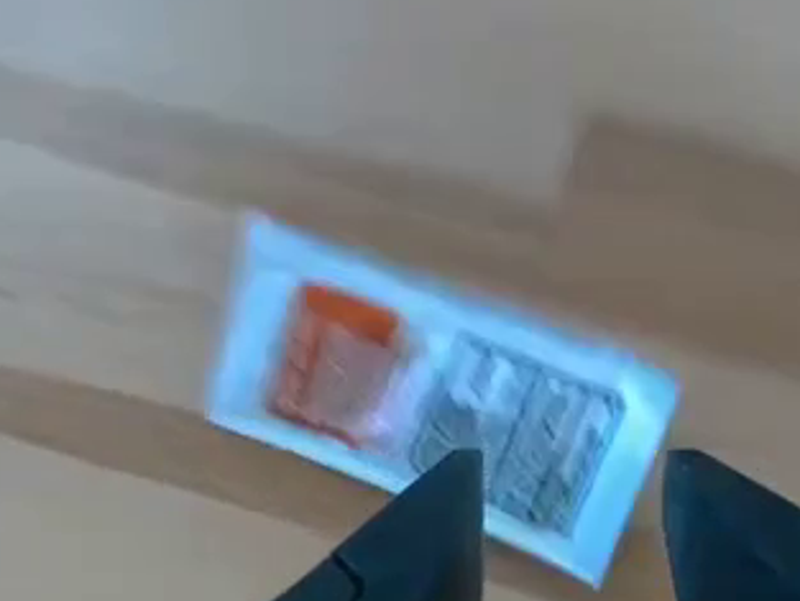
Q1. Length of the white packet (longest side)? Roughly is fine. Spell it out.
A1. Six centimetres

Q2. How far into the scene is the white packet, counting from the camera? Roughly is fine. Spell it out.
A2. Twelve centimetres

